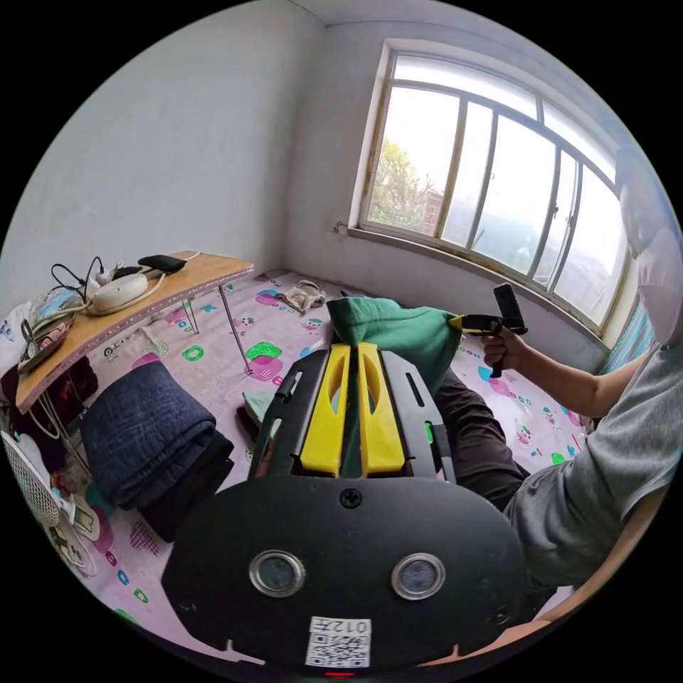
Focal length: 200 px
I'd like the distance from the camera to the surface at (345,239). Approximately 6.3 feet.
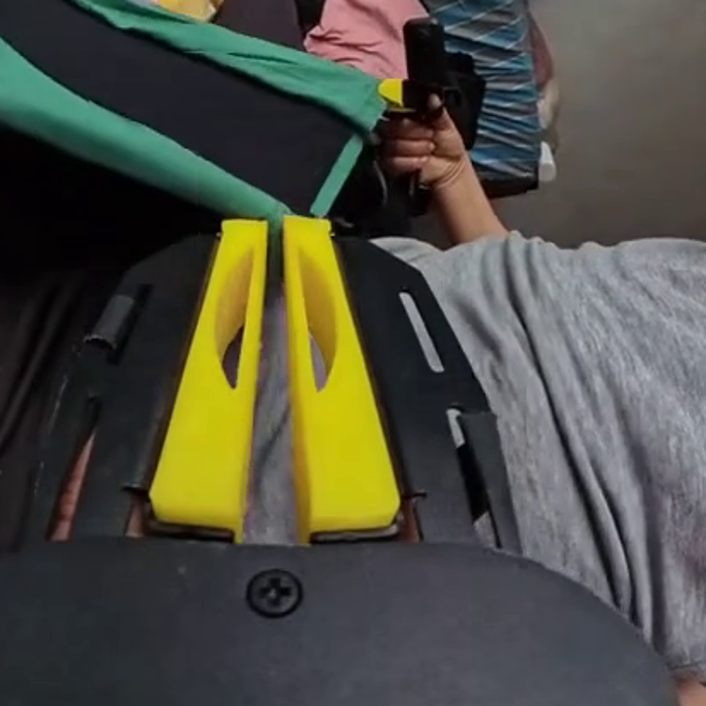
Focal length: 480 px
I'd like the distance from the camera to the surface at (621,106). Approximately 6.3 feet.
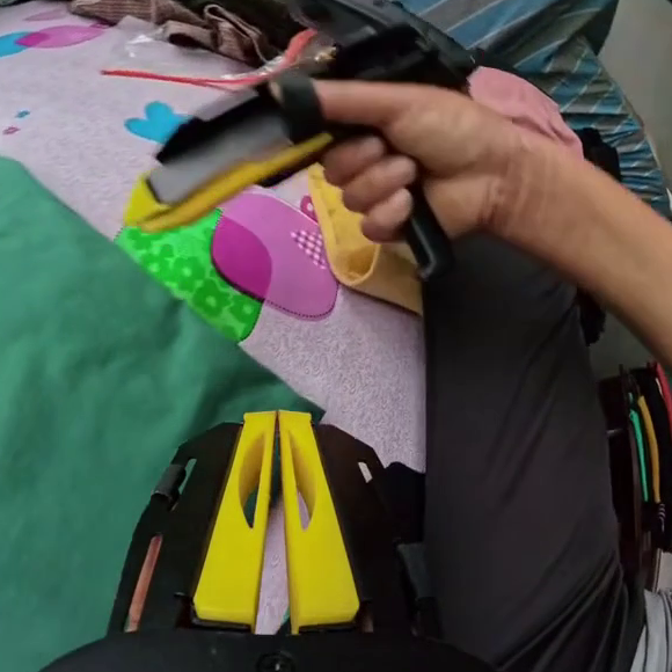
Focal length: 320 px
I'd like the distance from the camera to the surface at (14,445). Approximately 0.4 feet.
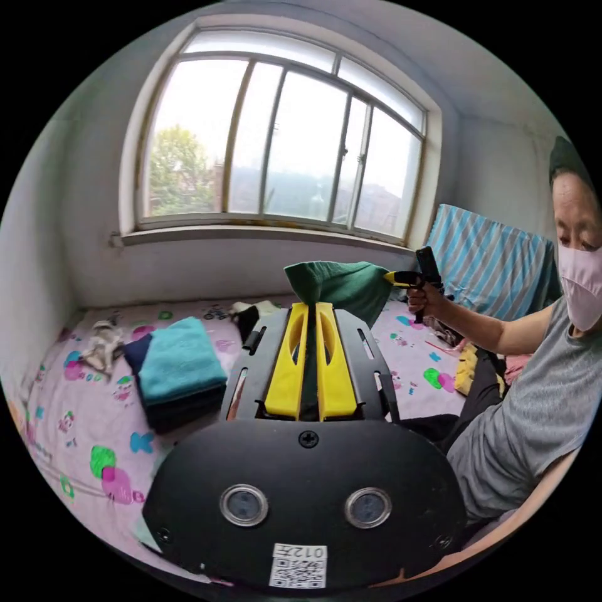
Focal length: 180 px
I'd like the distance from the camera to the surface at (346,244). Approximately 4.5 feet.
